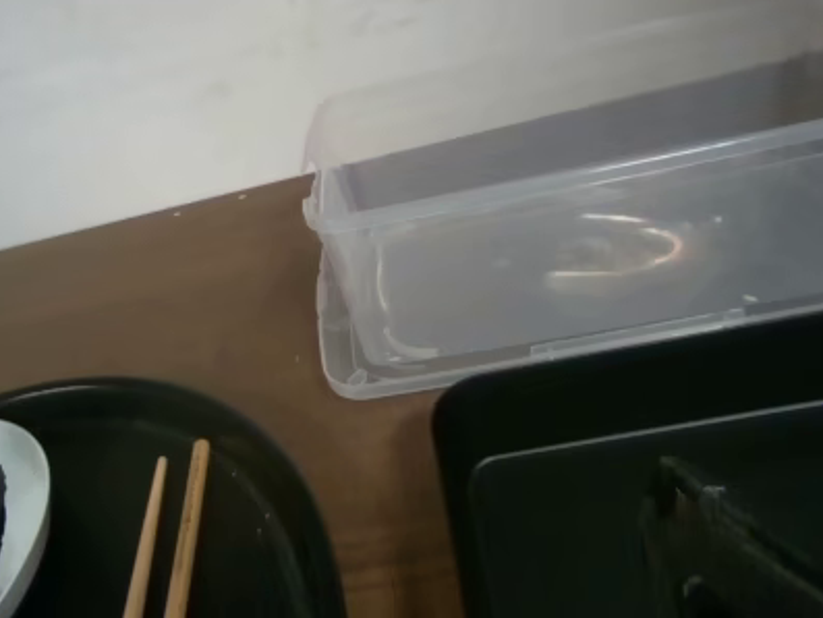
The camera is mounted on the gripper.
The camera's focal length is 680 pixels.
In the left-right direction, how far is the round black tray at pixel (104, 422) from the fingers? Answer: left by 123 millimetres
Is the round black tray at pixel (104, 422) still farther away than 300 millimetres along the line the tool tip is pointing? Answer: no
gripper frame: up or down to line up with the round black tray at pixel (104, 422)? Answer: down
